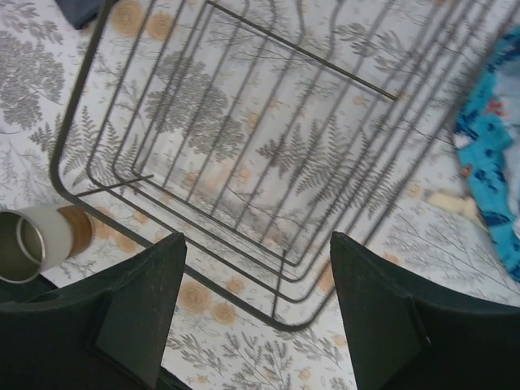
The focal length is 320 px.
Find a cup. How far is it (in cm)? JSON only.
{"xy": [41, 236], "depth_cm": 31.3}
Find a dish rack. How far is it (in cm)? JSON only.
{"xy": [257, 137], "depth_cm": 34.5}
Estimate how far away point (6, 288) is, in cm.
43.4
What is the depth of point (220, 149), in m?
0.353
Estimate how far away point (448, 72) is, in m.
0.304
